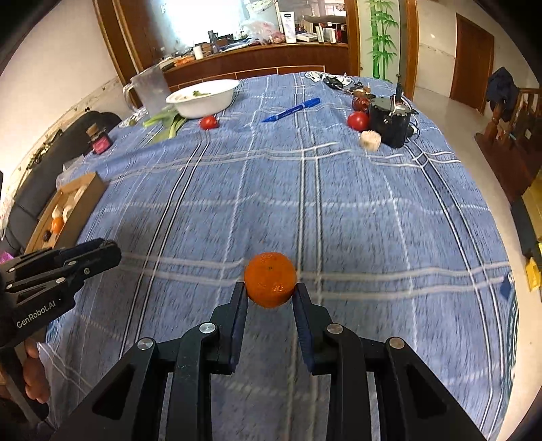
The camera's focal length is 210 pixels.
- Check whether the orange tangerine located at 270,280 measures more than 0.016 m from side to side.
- yep
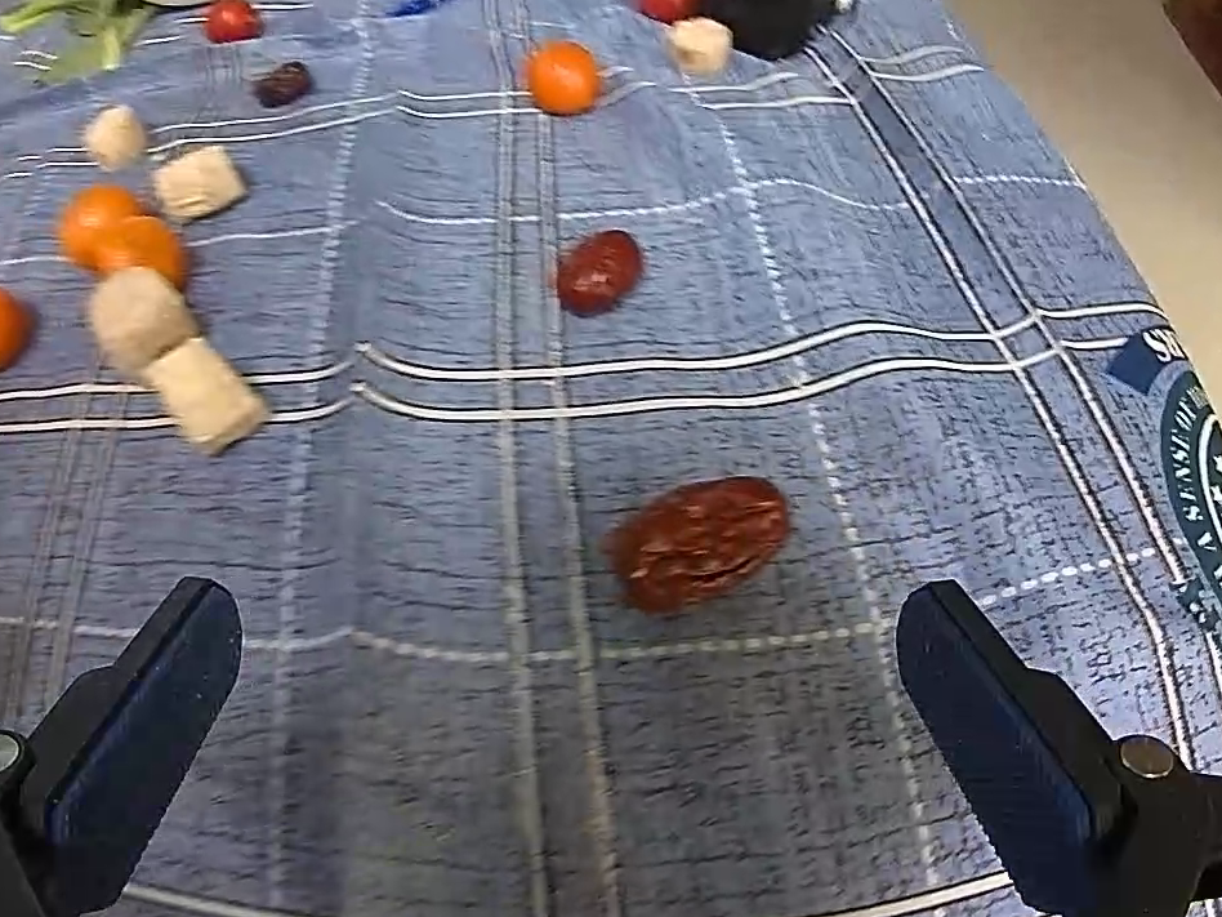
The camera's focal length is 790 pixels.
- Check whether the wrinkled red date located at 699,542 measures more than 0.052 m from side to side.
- nope
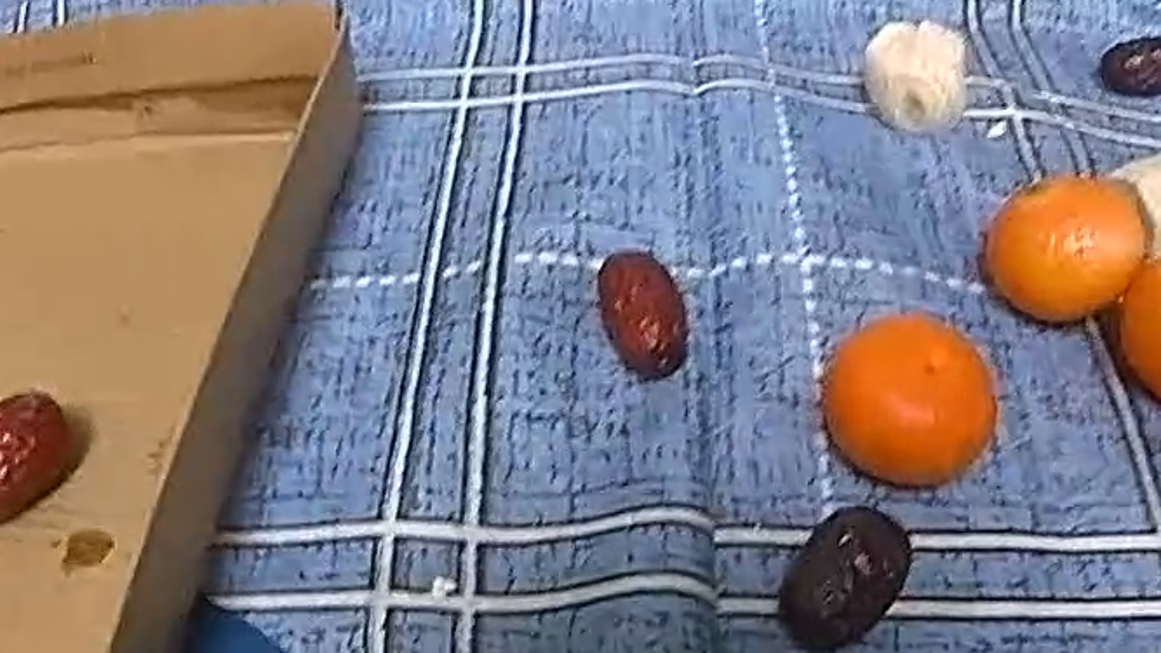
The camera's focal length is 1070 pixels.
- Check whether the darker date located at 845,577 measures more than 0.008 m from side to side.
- yep
